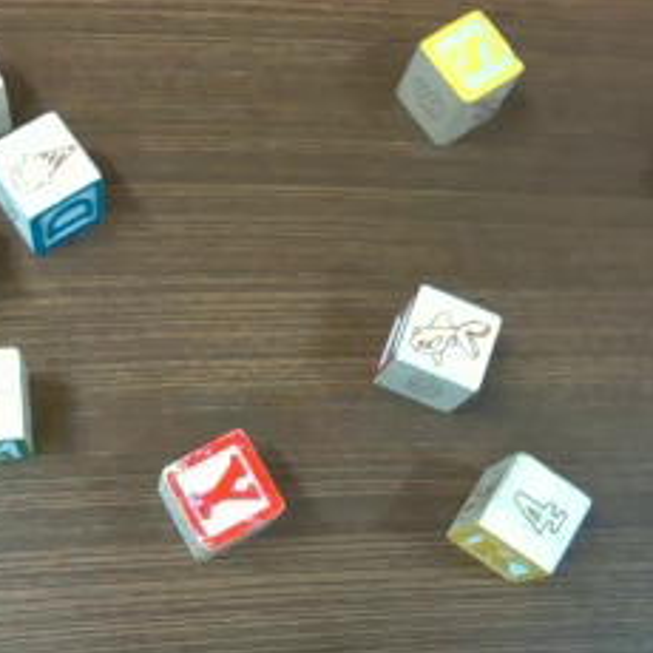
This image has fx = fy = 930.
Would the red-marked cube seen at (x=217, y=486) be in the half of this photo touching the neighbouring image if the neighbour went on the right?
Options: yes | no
no

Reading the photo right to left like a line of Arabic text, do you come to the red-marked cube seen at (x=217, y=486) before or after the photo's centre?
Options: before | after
after

